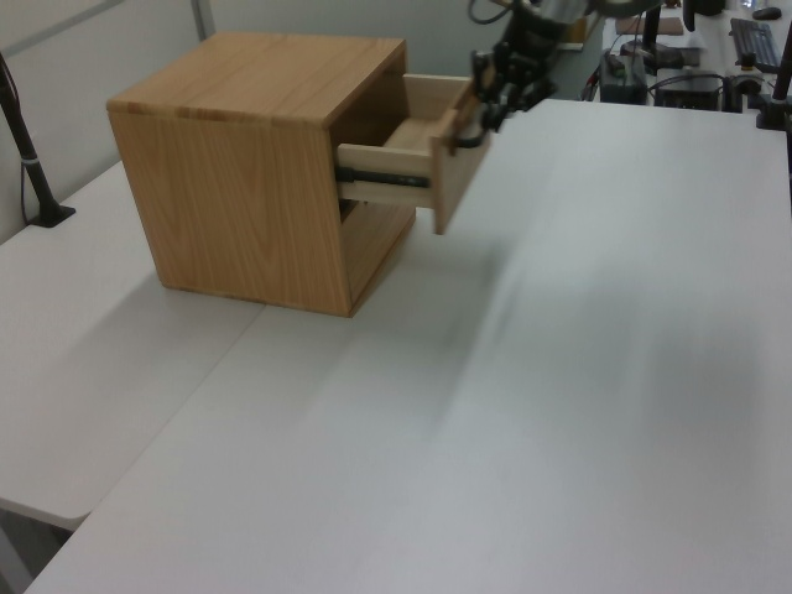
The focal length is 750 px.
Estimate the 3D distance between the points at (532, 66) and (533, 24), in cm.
7.2
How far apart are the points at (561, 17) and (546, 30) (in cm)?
2.4
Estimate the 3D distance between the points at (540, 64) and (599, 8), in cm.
18.0
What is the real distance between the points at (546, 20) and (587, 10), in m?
0.081
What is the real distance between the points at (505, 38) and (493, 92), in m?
0.077
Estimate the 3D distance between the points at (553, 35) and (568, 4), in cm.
4.6
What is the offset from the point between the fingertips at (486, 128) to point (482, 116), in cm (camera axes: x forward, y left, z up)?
-1.9, 0.9, 1.2
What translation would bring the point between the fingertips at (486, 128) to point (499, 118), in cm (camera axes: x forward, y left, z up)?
-1.5, -1.6, 1.1
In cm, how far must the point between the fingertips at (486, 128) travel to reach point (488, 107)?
3.8
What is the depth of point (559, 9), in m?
0.966
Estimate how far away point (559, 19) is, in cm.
97.6
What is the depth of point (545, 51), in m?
1.011
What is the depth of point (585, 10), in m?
1.023
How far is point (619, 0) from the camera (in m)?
0.846
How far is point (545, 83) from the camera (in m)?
1.073
